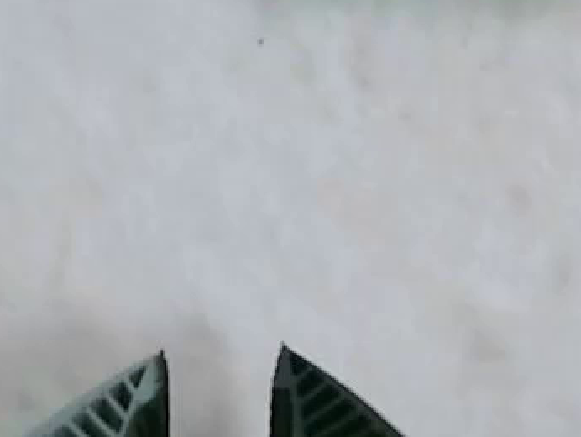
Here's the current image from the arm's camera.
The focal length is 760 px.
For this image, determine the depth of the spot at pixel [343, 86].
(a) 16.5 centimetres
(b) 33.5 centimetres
a
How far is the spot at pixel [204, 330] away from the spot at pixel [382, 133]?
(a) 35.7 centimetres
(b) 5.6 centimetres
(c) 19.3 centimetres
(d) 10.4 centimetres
b
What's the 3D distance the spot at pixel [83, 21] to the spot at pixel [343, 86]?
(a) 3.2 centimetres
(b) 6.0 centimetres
b
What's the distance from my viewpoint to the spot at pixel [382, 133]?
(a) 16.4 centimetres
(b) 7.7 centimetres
a
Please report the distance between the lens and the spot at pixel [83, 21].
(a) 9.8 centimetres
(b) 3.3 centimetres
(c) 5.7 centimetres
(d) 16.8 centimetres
d
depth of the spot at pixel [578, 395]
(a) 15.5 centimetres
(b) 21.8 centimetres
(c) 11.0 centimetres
a
